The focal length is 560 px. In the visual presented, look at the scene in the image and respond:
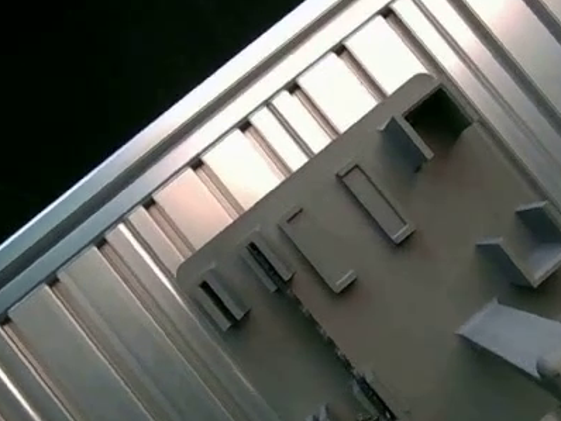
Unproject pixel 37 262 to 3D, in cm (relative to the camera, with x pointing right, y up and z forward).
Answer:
(-15.5, -3.4, 36.4)

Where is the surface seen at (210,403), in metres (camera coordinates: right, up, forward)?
(-0.044, -0.122, 0.352)

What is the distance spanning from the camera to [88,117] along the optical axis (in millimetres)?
1222

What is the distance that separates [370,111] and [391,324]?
0.135 m

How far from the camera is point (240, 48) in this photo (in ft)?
3.969

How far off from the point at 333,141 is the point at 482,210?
0.104 metres

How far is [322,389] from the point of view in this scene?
345mm

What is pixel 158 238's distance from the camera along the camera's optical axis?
0.362m

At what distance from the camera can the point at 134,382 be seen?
0.357m

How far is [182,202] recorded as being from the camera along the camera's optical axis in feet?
1.188

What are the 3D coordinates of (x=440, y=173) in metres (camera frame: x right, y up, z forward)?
(0.101, 0.023, 0.349)

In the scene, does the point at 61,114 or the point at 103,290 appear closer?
the point at 103,290

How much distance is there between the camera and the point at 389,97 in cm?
35.5

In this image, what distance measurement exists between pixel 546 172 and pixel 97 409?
324 mm

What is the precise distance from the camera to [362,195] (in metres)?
0.343

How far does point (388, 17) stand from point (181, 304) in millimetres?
232

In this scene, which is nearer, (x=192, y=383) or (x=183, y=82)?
(x=192, y=383)

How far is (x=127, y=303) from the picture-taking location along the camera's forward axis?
36.0 cm

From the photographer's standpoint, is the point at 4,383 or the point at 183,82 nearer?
the point at 4,383

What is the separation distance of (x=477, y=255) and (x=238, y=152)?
0.540ft

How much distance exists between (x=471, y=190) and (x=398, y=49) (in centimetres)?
10.3
